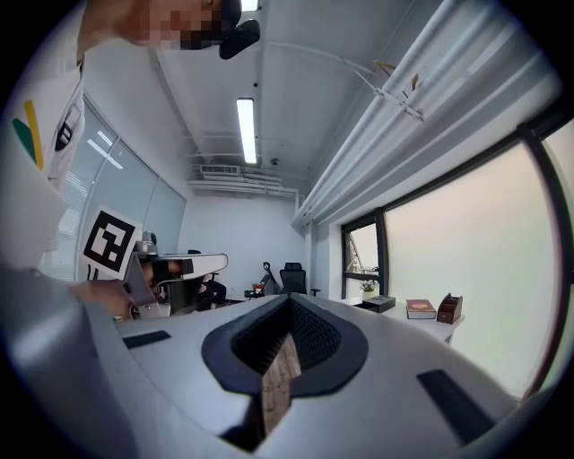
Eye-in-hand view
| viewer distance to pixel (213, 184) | 280 cm |
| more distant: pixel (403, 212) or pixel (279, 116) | pixel (279, 116) |
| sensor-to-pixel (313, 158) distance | 268 cm |
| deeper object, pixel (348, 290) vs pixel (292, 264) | pixel (292, 264) |
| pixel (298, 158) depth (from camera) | 273 cm |
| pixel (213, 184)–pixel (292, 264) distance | 250 cm |
